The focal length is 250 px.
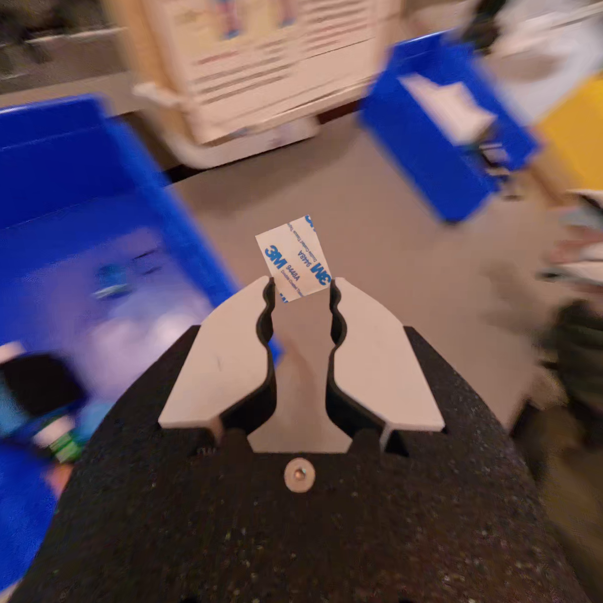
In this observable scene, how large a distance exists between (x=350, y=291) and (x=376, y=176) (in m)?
0.42

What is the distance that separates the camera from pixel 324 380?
12.66 inches

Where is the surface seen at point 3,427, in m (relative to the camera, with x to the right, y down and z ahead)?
(-0.217, 0.092, 0.184)

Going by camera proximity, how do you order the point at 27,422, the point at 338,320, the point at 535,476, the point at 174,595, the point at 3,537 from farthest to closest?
the point at 535,476
the point at 27,422
the point at 3,537
the point at 338,320
the point at 174,595

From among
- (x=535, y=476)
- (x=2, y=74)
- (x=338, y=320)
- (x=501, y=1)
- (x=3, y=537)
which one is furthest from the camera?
(x=2, y=74)

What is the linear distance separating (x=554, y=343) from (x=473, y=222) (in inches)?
10.34

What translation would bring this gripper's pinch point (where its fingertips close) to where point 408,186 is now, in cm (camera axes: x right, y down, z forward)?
(19.9, -20.3, 32.8)

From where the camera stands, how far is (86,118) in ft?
0.74

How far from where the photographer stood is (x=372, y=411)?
0.07m

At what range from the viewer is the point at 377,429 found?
2.48 inches

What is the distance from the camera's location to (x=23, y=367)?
203mm

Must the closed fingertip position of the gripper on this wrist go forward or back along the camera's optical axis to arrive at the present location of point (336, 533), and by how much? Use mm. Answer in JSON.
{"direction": "back", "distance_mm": 101}

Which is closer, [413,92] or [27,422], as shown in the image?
[27,422]

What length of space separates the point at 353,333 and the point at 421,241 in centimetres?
41.8

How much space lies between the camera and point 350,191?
0.42m

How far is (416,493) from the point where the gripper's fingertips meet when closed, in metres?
0.11

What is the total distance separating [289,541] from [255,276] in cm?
30.4

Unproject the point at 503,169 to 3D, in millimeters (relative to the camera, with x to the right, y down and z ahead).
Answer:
(363, -238, 455)

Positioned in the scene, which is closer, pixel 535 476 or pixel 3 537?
pixel 3 537

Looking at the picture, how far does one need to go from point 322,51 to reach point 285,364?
0.36 meters

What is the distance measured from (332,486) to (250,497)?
0.050ft

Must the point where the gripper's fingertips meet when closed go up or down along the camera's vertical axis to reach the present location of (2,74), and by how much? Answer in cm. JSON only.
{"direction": "up", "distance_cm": 86.9}

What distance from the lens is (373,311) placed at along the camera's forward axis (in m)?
0.10

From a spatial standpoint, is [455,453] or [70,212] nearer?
[455,453]

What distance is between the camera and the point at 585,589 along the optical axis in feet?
0.93

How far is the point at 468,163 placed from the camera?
15.01 inches

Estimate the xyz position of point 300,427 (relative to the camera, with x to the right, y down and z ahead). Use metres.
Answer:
(-0.001, 0.148, 0.296)
